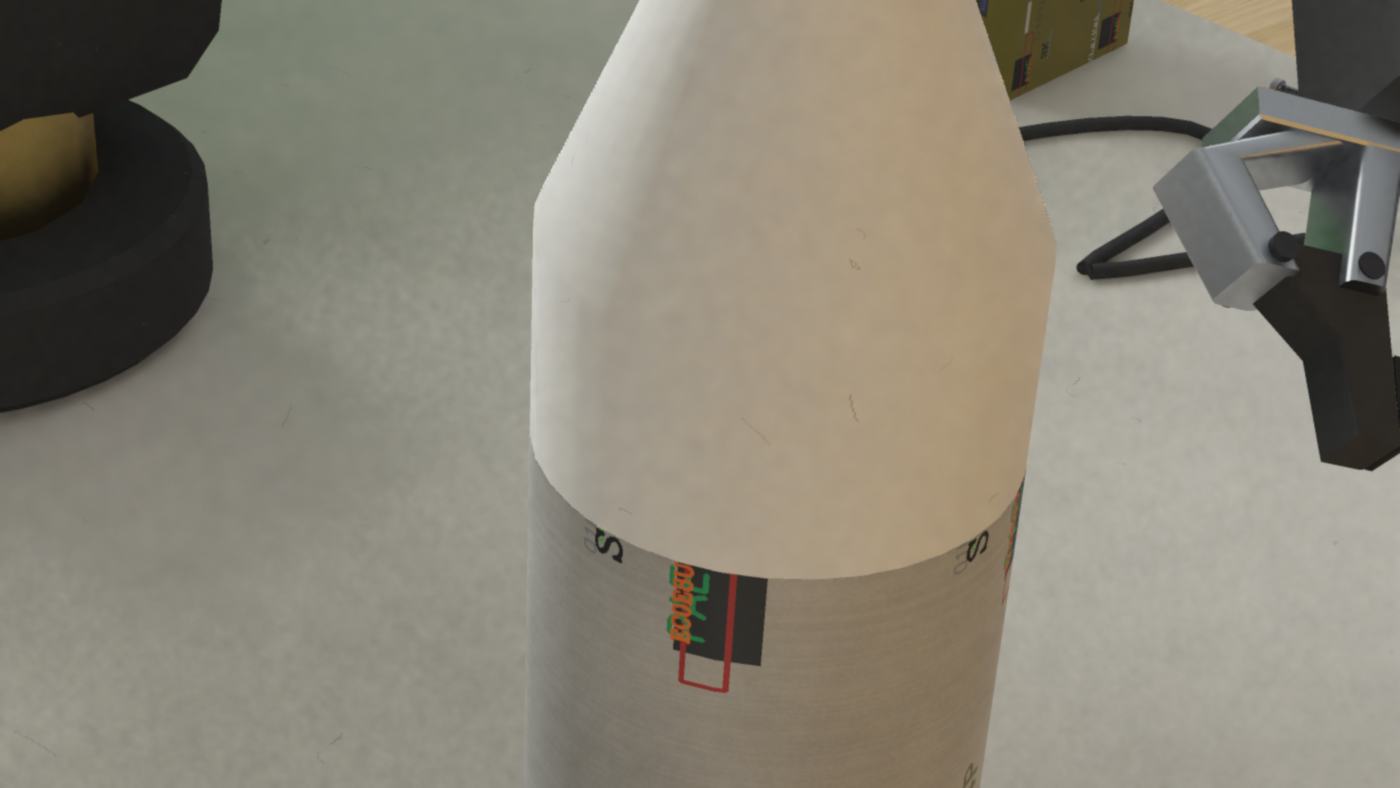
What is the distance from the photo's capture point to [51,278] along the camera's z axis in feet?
2.077

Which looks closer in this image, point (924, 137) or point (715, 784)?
point (924, 137)

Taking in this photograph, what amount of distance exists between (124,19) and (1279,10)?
84.44 inches

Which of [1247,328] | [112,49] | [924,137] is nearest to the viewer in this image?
[924,137]

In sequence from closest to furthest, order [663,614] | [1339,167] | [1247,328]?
1. [663,614]
2. [1339,167]
3. [1247,328]

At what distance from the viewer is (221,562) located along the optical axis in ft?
1.946

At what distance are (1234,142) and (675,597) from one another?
0.111m

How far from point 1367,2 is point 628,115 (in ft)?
0.444

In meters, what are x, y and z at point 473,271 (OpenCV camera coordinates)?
(-0.066, -0.035, 0.717)

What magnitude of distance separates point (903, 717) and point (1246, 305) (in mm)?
83

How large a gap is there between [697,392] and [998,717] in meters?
0.246

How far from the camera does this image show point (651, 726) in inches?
14.45

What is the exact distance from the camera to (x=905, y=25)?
1.064ft

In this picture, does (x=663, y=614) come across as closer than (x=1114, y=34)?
Yes

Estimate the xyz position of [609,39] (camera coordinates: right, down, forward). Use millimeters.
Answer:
(-31, -123, 858)

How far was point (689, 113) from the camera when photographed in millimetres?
328

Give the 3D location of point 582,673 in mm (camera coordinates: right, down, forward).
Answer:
(-18, 42, 372)

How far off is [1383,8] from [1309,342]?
0.192 feet

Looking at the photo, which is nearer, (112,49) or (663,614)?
(663,614)

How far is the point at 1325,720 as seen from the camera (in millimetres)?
564

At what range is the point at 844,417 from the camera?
333mm

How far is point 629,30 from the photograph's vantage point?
1.123ft

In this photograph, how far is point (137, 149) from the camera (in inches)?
27.39
